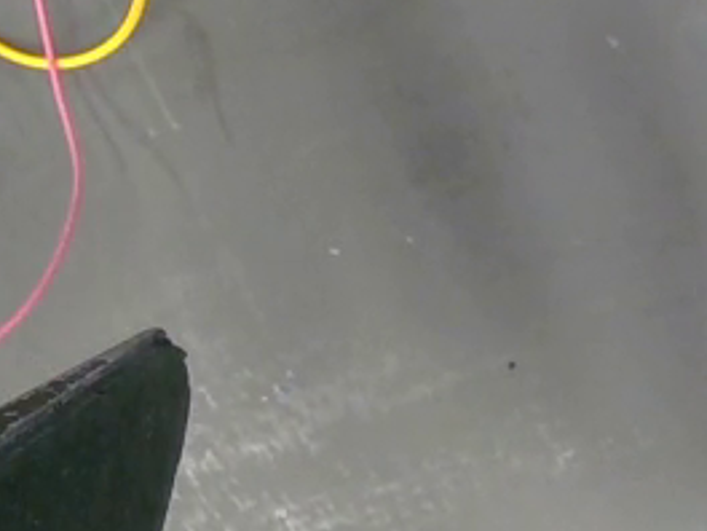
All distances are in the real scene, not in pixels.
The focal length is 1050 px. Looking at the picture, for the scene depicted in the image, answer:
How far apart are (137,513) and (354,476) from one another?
0.267 feet

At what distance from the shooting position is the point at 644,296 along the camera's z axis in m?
0.19

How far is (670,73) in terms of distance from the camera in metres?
0.18

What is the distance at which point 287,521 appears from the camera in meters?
0.22

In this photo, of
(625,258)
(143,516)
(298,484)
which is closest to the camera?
(143,516)

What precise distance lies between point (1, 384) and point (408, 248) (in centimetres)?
9.0

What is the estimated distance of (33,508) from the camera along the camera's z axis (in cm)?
10.8

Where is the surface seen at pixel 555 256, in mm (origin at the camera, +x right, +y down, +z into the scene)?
(37, -2, 192)

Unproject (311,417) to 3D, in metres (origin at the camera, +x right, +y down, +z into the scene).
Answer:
(-0.007, 0.030, 0.212)

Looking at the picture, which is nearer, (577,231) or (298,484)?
(577,231)

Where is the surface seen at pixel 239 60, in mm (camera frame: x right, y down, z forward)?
(-21, -38, 199)

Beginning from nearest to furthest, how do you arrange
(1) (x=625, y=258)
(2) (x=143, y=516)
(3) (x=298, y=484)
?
(2) (x=143, y=516) → (1) (x=625, y=258) → (3) (x=298, y=484)

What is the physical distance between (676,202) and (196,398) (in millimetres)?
102

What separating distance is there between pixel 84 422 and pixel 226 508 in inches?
4.19

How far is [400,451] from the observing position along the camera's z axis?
0.21 m

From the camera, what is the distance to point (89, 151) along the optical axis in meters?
0.21

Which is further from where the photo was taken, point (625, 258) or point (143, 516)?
point (625, 258)

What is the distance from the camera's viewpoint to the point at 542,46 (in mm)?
184

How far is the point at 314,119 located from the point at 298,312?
0.04 meters

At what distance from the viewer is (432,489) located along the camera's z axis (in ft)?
0.69

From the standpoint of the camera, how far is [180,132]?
0.675 feet

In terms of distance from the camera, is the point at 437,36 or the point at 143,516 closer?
the point at 143,516

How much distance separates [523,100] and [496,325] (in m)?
0.04
